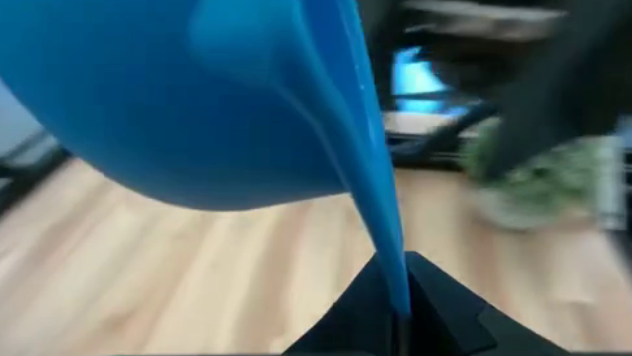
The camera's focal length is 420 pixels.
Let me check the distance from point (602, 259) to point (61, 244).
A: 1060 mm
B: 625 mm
B
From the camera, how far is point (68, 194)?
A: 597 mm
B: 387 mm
A
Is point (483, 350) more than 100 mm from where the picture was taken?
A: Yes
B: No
B
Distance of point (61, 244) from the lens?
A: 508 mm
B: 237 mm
A
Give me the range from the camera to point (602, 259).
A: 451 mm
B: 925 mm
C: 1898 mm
A
